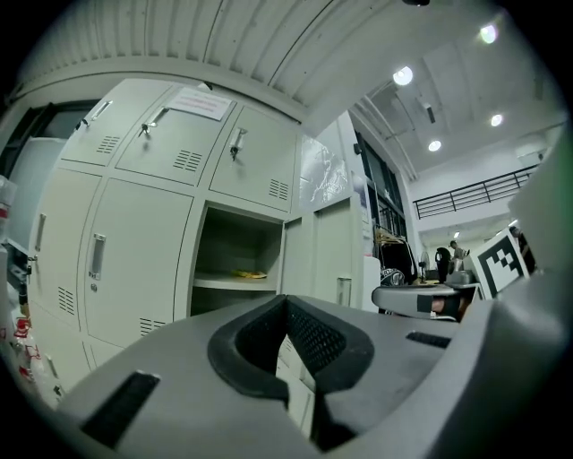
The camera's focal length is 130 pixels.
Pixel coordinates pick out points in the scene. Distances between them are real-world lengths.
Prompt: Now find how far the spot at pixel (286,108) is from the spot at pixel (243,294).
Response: The spot at pixel (286,108) lies at a distance from the spot at pixel (243,294) of about 1.705 m.

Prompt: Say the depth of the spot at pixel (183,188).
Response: The spot at pixel (183,188) sits 0.292 m from the camera.

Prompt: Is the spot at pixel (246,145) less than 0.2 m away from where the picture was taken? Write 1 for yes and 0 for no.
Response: 0

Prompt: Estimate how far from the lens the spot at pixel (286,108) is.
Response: From where the picture was taken, the spot at pixel (286,108) is about 1.161 m away.

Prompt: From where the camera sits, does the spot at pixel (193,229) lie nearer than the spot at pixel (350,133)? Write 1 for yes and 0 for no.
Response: 1

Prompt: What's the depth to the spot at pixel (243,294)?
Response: The distance from the camera to the spot at pixel (243,294) is 0.609 m.

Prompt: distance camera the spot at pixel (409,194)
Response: The camera sees the spot at pixel (409,194) at a depth of 4.374 m.

